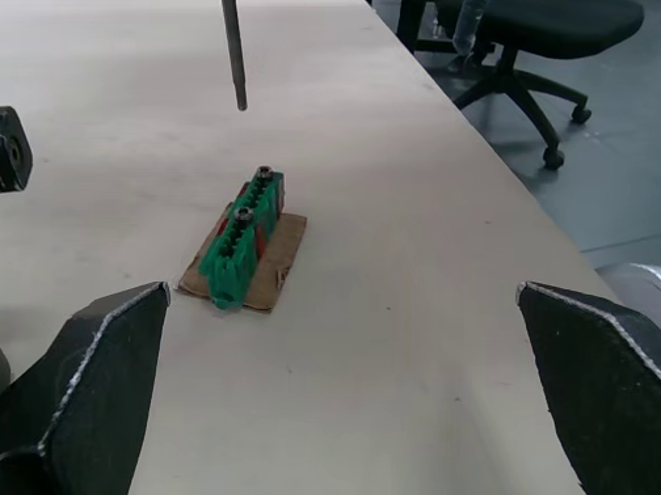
Input: How far away from the viewer does the point at (228, 189) sit? Reply in plain English.
Output: Around 17.5 centimeters.
Input: Guess how far the point at (8, 131) is from the lens. Reply in plain English.
Output: Depth: 8.6 centimeters.
Input: What depth does the camera see the point at (294, 348) at? Reply in plain English.
Output: Roughly 12.7 centimeters from the viewpoint.
Input: How far away from the viewer does the point at (609, 354) sit? Reply in plain English.
Output: About 7.3 centimeters from the camera.
Input: Please compute the straight-line distance between the point at (362, 444) and the point at (228, 189). Reply in plain English.
Output: About 9.9 centimeters apart.
Input: Pick the farther one: the point at (360, 295) or the point at (362, 444). Reply in plain English.
Output: The farther one is the point at (360, 295).
Input: Estimate the true distance between the point at (8, 131) and the point at (360, 295). Reply in plain English.
Output: That's roughly 9.0 centimeters.
